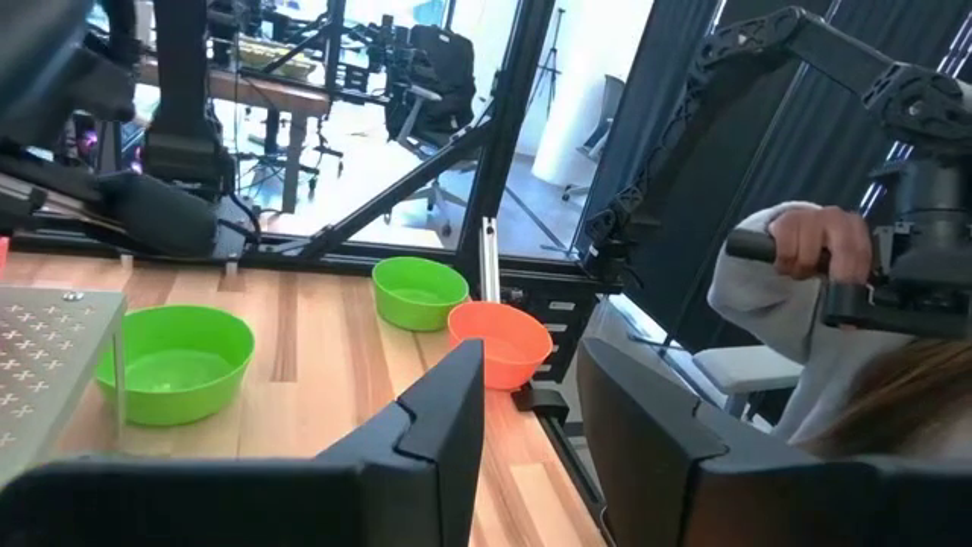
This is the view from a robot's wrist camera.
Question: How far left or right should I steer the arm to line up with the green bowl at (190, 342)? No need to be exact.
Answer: Left: 29 centimetres

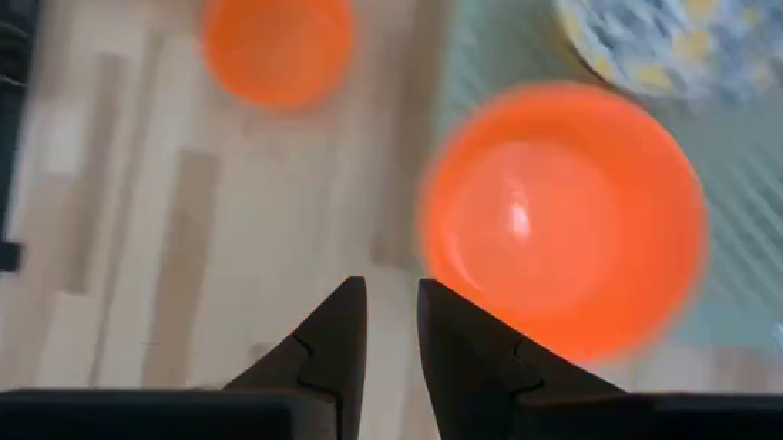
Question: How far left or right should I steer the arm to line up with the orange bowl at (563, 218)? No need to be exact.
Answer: Right: 9 centimetres

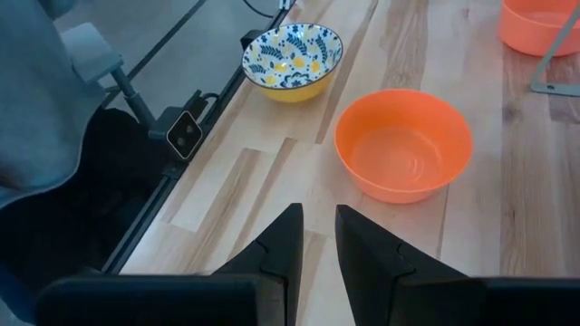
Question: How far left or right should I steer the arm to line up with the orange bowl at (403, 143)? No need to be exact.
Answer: Right: 11 centimetres

